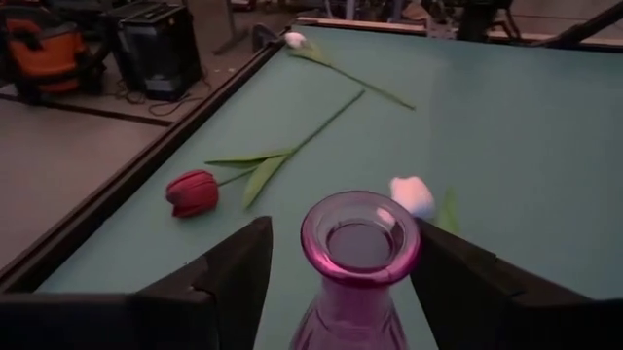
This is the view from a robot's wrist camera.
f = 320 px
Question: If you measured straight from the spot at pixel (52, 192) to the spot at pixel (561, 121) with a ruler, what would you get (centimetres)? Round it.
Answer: 209 centimetres

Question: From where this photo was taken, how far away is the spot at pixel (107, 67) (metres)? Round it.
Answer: 2.74 metres

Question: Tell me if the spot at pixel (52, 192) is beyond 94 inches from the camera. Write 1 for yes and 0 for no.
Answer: 0

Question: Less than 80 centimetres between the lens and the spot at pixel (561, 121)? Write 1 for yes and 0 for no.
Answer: 1

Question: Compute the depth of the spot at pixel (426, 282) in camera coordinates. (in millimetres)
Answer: 89 millimetres

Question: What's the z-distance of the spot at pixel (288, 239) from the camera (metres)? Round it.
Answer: 0.27 metres

